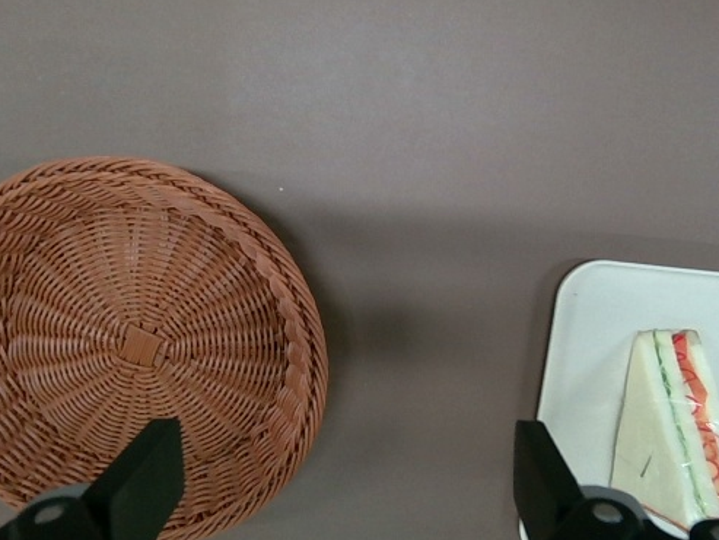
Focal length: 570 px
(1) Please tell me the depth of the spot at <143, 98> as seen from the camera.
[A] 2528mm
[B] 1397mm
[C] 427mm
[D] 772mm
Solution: [C] 427mm
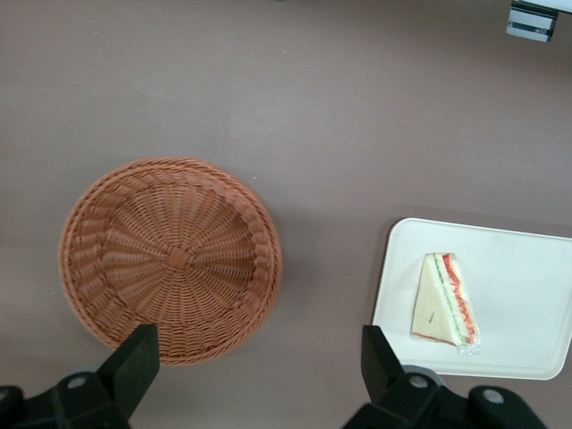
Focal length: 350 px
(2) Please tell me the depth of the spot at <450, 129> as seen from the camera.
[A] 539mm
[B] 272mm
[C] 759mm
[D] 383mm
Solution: [A] 539mm
